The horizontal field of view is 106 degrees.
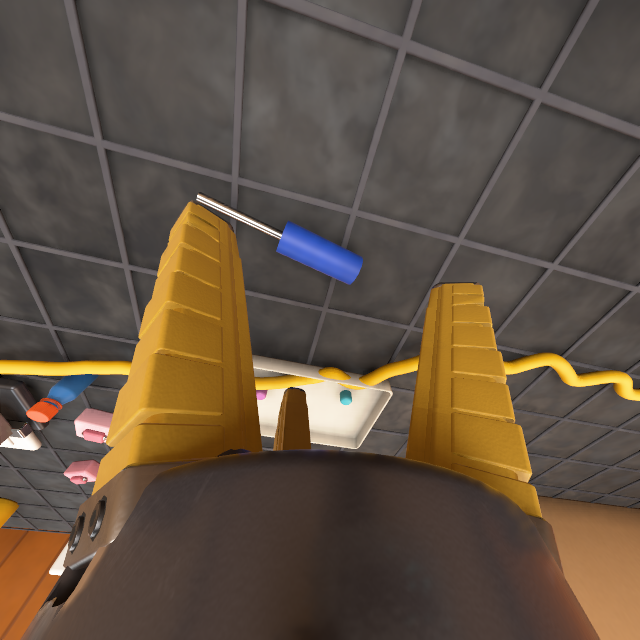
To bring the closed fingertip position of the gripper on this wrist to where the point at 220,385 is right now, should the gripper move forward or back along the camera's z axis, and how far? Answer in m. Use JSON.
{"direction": "back", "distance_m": 0.084}

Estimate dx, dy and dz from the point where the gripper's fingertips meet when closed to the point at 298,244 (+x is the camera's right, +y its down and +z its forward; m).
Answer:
(-0.018, -0.060, 0.059)

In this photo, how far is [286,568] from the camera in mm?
22

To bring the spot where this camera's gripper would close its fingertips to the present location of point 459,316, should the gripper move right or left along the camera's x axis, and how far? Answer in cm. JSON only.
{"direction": "right", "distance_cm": 5.5}

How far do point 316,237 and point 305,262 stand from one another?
23 millimetres

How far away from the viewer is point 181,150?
0.18m

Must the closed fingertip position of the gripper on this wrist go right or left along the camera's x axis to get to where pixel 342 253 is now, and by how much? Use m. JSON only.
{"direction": "right", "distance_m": 0.019}

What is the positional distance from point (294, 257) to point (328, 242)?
0.104ft

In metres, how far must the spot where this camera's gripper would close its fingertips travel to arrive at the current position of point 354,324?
0.14

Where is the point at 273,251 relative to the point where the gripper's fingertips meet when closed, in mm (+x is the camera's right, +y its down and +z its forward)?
(-44, -64, 90)

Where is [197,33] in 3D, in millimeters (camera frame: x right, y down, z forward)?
(-77, -180, 150)

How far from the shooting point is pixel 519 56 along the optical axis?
0.15 metres

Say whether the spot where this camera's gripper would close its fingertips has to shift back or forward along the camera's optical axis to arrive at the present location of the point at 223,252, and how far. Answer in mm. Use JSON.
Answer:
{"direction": "back", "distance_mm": 50}

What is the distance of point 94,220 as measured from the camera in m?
0.21

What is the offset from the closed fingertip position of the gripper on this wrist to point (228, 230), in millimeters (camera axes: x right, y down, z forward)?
(-38, -36, -36)

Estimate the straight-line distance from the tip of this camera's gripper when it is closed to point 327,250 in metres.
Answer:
0.09

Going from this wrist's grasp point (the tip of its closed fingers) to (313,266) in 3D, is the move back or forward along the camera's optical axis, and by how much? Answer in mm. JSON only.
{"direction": "forward", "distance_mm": 73}

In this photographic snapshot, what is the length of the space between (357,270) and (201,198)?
137mm

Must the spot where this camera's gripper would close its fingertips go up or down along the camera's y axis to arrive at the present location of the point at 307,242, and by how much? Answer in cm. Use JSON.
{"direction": "up", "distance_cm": 6.2}

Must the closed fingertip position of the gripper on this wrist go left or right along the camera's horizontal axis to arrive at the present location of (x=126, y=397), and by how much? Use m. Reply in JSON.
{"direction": "left", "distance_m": 0.038}
